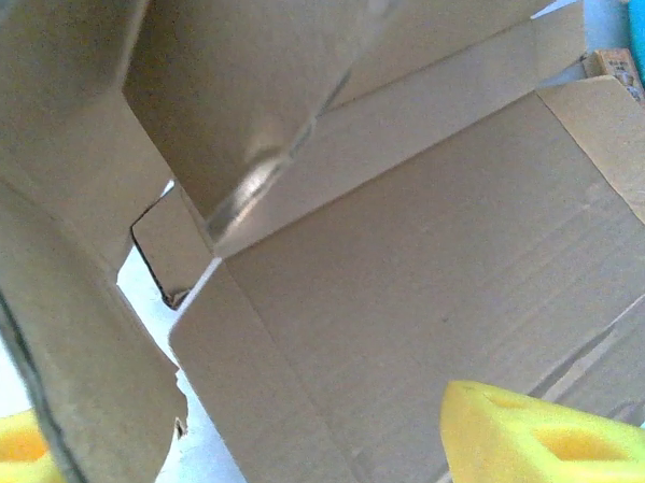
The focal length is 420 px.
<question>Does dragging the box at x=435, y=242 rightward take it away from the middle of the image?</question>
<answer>yes</answer>
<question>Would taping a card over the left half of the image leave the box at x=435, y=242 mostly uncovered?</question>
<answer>yes</answer>
